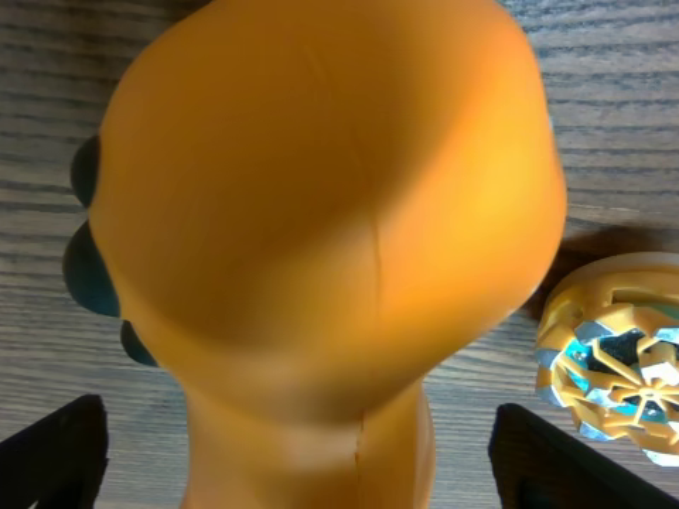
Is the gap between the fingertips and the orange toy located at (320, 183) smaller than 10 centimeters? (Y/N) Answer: Y
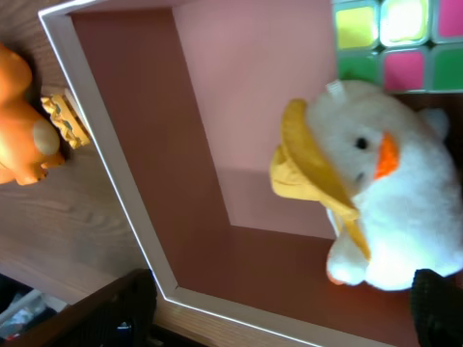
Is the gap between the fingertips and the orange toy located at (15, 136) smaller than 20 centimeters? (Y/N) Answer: N
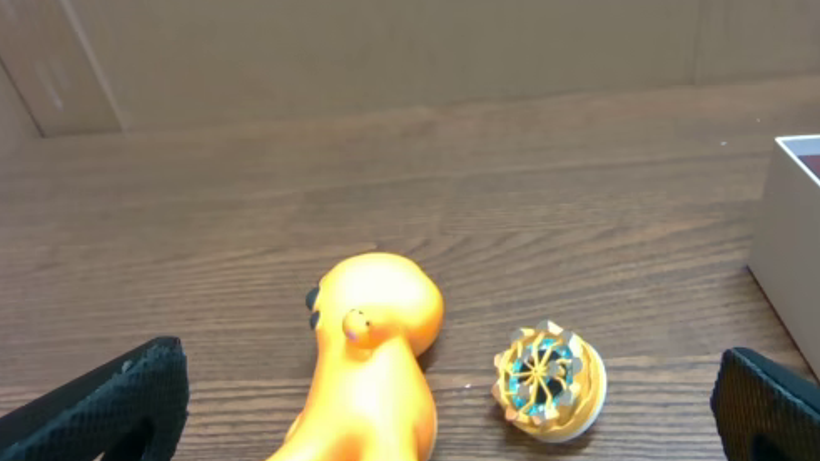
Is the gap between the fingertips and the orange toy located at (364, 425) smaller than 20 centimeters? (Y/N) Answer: Y
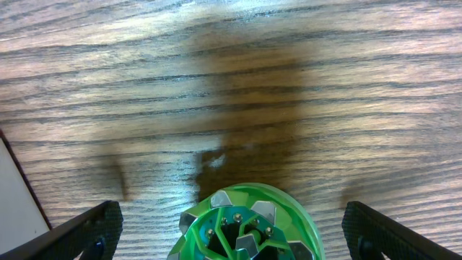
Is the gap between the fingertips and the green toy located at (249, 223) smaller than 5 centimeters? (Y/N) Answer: Y
